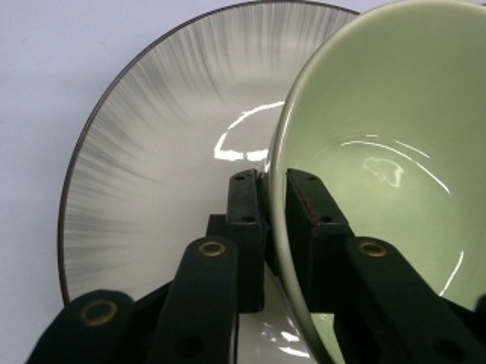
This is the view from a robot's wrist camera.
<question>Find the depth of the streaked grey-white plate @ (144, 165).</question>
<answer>Roughly 12.5 cm.</answer>
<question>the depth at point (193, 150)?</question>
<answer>Maybe 13.6 cm.</answer>
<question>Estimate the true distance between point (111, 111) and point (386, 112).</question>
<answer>They're about 10.1 cm apart.</answer>
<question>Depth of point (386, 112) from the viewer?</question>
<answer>Close to 12.7 cm.</answer>
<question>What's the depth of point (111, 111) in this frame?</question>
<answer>It's roughly 11.1 cm from the lens.</answer>
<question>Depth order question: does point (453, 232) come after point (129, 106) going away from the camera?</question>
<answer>yes</answer>
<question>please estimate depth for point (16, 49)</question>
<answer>About 13.9 cm.</answer>
